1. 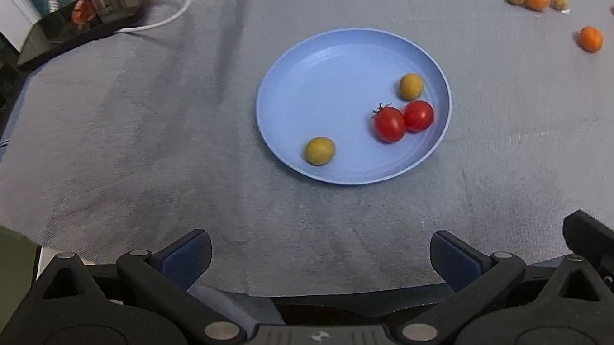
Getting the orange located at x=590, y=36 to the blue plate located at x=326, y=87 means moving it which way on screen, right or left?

left

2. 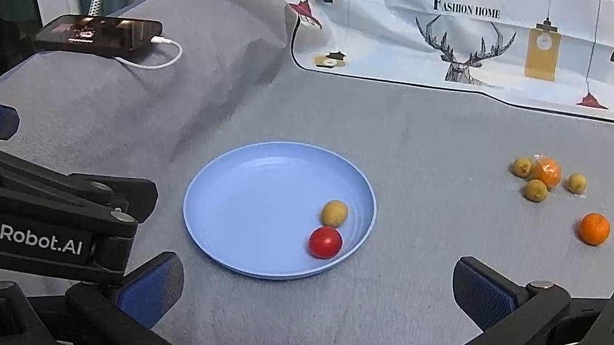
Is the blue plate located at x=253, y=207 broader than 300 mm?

No

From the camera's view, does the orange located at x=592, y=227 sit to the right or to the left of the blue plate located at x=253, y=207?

right

